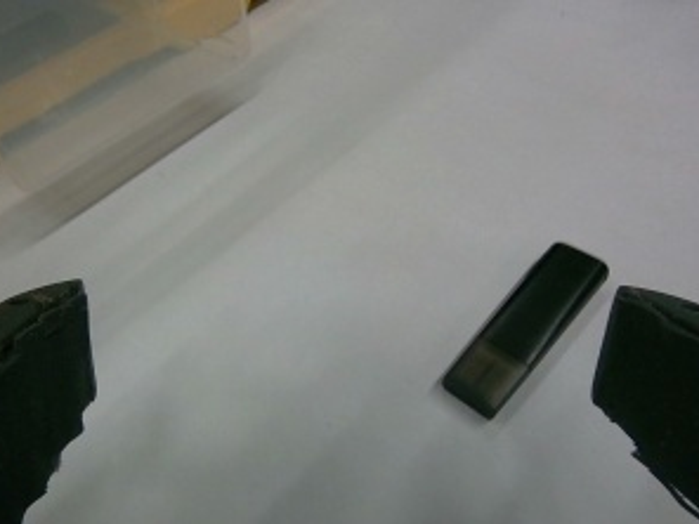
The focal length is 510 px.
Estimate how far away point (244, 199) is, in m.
0.202
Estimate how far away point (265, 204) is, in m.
0.199
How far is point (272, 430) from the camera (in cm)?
14.2
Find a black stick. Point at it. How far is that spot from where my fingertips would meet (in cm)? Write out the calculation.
Where the fingertips would meet: pixel (338, 317), depth ≈ 11.4 cm
Black stick: pixel (530, 326), depth ≈ 14.4 cm
Forward = object depth - fingertip depth = 14.4 - 11.4 = 3.0 cm
Right of the fingertips ≈ 5.7 cm
Down from the fingertips ≈ 0.5 cm
Straight-line distance = √(forward² + right² + down²) = √(3.0² + 5.7² + 0.5²) = 6.5 cm
